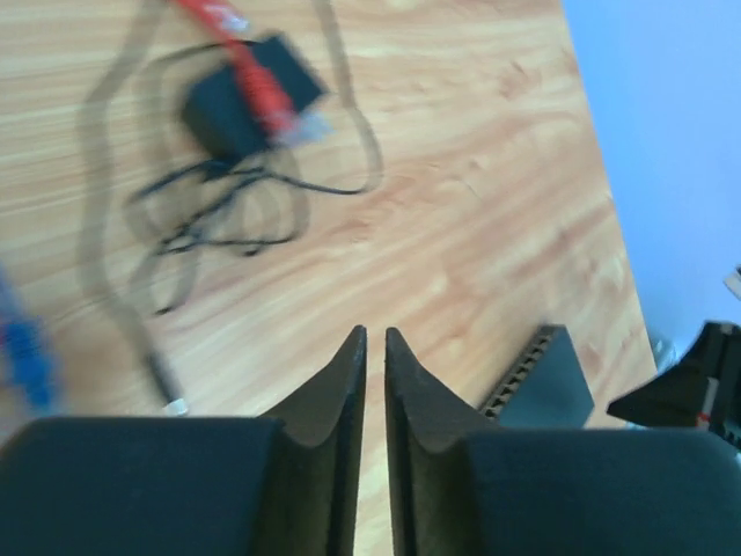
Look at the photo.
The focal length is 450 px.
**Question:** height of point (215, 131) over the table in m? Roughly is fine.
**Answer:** 0.03 m.

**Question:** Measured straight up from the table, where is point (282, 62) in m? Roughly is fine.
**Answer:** 0.03 m.

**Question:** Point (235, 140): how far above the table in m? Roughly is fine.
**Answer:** 0.03 m.

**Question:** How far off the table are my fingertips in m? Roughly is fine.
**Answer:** 0.13 m.

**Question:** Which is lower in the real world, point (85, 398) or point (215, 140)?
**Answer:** Point (85, 398).

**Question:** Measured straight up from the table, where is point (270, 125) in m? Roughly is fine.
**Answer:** 0.04 m.

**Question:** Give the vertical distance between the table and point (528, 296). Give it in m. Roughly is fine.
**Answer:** 0.00 m.

